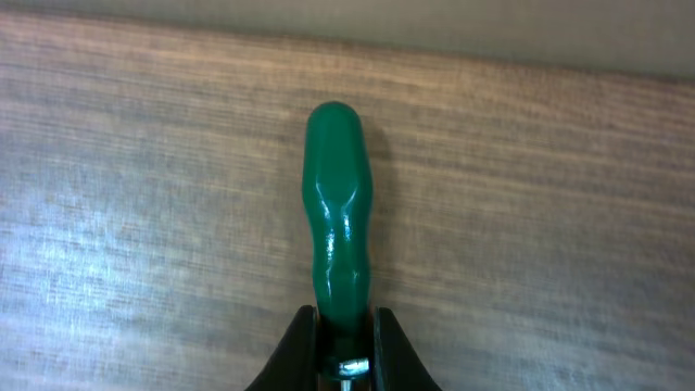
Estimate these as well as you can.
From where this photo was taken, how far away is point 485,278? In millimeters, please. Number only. 107
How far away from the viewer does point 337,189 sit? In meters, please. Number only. 0.096
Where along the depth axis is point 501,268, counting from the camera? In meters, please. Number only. 0.108
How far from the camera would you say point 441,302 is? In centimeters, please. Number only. 10.5
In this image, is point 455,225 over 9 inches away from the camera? no
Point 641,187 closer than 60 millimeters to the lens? no
